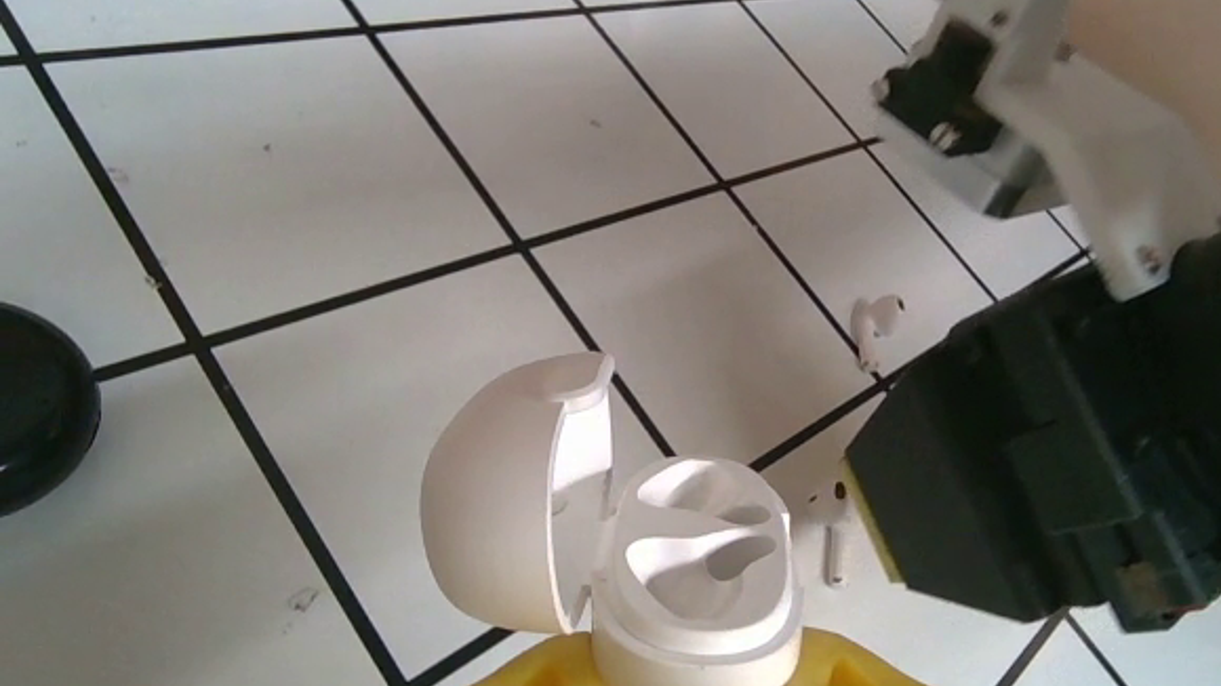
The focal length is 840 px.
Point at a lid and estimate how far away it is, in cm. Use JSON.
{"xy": [521, 463], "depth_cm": 7.3}
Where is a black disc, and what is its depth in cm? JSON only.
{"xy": [49, 392], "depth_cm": 16.9}
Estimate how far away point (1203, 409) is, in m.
0.15
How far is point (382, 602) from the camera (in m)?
0.19
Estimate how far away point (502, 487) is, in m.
0.07
